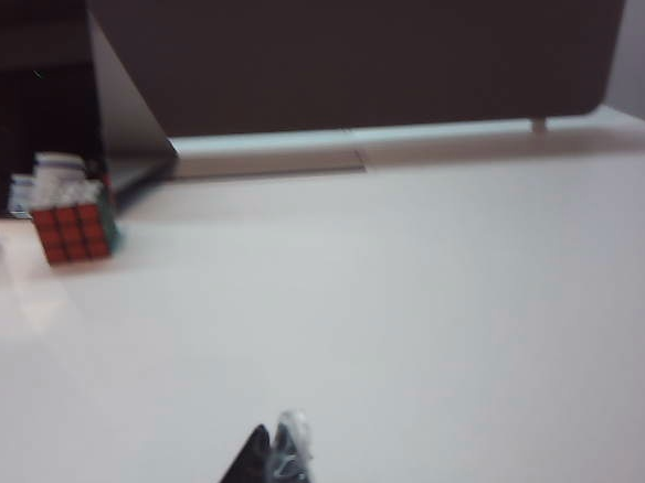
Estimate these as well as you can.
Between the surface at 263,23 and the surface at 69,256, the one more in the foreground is the surface at 69,256.
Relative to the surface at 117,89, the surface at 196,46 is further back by 12.7 cm.
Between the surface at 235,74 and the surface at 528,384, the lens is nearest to the surface at 528,384.
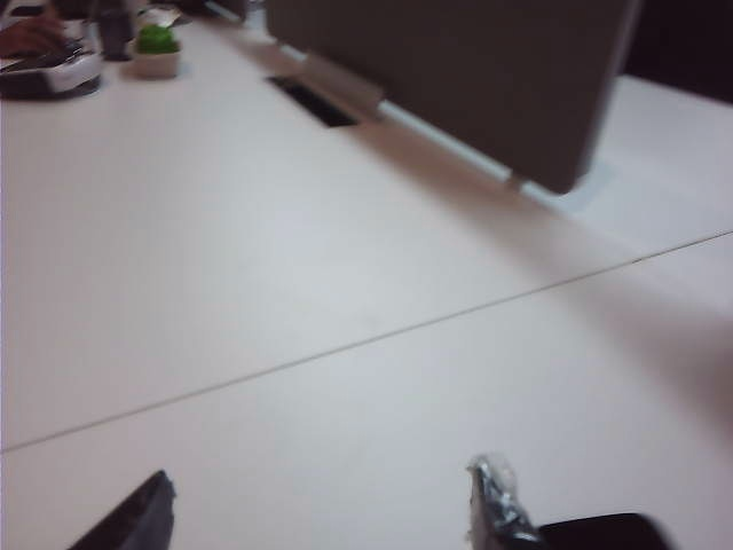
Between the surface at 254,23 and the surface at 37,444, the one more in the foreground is the surface at 37,444.
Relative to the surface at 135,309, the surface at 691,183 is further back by 28.9 cm.
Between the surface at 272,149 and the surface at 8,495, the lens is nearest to the surface at 8,495.
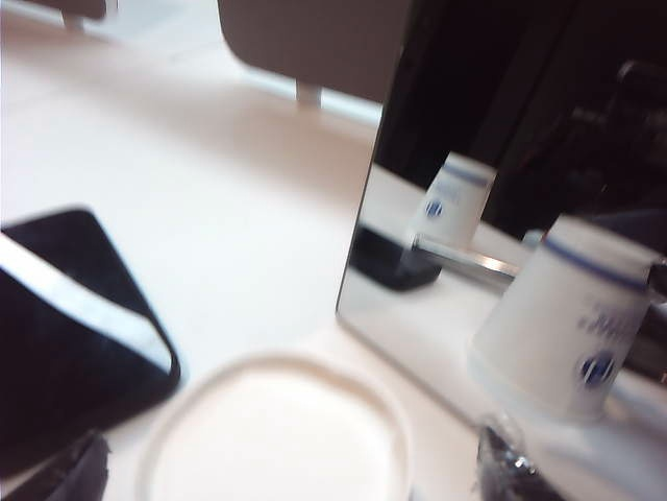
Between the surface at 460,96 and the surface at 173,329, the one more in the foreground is the surface at 460,96.
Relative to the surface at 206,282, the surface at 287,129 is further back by 15.4 cm.
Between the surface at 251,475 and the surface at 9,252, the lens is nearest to the surface at 251,475.
